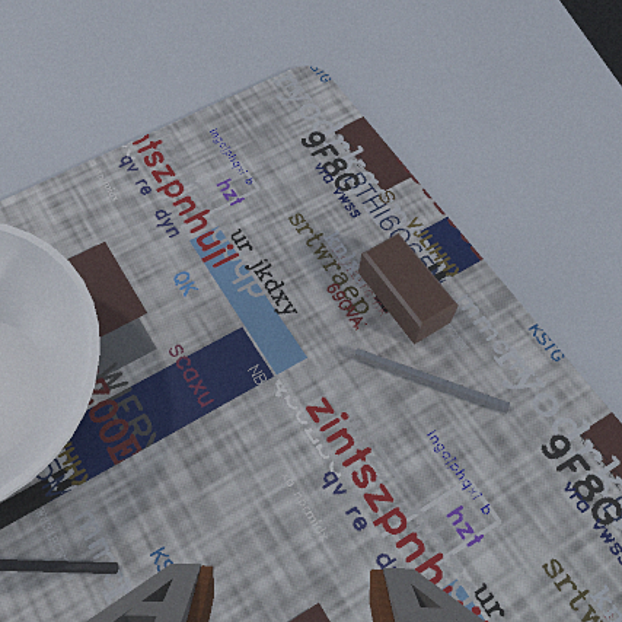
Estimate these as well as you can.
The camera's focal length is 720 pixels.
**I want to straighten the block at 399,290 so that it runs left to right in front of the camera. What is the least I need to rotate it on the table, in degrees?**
57

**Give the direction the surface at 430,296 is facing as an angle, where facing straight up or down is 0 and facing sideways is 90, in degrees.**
0

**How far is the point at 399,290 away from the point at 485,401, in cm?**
5.5

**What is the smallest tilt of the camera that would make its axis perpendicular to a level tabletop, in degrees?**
27

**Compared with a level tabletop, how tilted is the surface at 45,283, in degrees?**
57

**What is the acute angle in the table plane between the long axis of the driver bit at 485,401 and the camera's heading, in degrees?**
73

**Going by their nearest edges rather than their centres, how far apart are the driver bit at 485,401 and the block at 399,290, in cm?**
1.0

